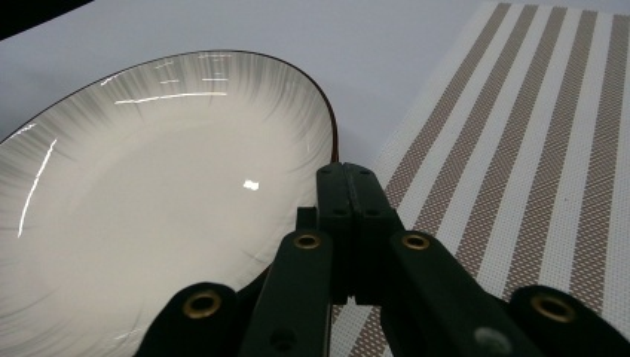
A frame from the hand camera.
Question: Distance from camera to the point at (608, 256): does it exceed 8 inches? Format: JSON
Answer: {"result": false}

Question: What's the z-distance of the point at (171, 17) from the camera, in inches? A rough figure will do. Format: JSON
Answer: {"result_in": 14}

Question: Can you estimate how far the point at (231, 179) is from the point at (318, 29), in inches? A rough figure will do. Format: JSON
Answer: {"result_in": 8}

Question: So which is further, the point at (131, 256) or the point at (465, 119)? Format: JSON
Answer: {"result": "point at (465, 119)"}

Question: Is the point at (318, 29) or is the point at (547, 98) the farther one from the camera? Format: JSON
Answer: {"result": "point at (318, 29)"}

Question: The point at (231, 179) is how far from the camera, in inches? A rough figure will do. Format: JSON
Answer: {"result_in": 7}

